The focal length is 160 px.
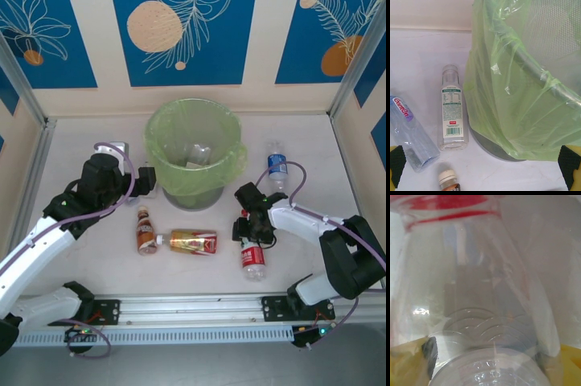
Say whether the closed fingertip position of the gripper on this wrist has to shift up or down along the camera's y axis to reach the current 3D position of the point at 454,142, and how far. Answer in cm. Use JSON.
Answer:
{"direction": "down", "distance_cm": 5.3}

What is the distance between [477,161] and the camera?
334 millimetres

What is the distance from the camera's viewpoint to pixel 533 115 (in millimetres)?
142

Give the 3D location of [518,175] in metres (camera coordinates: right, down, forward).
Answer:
(0.072, 0.173, 0.342)

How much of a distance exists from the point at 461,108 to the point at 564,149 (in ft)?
0.815

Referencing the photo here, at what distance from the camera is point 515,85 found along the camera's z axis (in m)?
0.137

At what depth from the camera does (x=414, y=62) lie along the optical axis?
0.425 m

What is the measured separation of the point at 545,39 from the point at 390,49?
40.4cm

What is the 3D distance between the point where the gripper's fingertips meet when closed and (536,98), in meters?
0.065

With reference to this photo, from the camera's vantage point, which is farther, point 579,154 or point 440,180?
point 440,180

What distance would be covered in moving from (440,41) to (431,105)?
0.230m

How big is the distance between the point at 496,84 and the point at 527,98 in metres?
0.032

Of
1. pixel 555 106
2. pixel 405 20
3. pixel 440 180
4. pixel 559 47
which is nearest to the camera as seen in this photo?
pixel 555 106

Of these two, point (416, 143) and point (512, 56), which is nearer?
point (512, 56)

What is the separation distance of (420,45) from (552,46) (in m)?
0.364

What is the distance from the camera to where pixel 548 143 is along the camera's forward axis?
158mm

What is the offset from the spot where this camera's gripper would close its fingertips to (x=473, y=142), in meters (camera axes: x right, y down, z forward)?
(-0.024, 0.072, 0.259)

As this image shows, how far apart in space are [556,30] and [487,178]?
0.327 metres

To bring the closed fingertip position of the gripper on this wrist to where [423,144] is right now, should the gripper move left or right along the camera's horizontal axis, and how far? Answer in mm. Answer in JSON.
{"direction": "left", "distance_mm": 113}

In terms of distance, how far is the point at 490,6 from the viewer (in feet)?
0.480

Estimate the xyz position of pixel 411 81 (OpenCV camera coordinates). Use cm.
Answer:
(-19.1, -3.6, 39.2)

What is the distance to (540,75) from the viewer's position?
0.386ft

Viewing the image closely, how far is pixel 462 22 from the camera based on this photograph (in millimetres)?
534

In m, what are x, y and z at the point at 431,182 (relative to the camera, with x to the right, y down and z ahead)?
(-0.104, 0.167, 0.292)

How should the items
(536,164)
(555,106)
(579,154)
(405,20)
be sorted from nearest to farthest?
(579,154)
(555,106)
(536,164)
(405,20)

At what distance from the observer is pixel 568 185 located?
0.286 ft

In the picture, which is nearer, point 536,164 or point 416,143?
point 416,143
